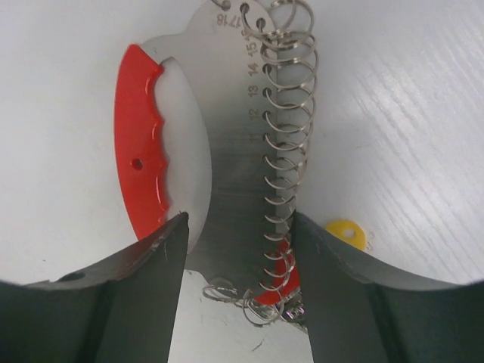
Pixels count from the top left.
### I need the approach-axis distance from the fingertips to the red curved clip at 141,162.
~3.2 centimetres

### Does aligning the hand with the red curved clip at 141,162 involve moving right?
no

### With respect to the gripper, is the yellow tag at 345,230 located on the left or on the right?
right

